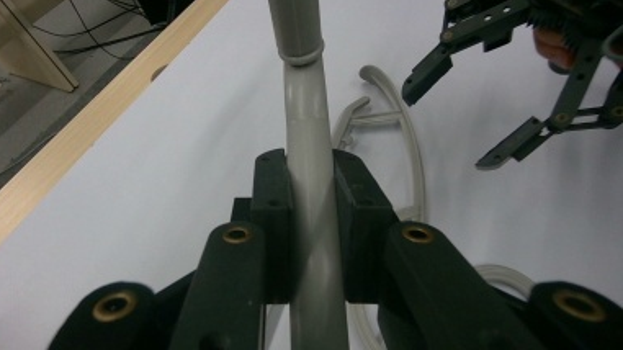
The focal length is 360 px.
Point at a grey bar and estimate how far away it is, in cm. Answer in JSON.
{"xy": [309, 161], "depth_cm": 9.8}
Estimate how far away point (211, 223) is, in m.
0.33
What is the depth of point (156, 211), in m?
0.35
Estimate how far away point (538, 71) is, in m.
0.36
